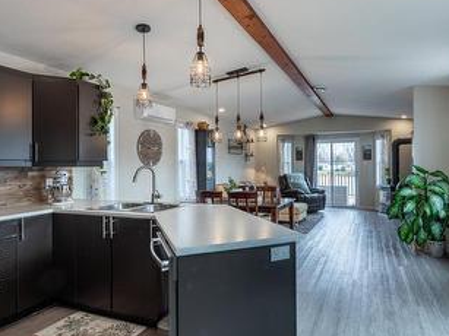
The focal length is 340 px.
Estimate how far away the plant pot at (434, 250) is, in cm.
456.6
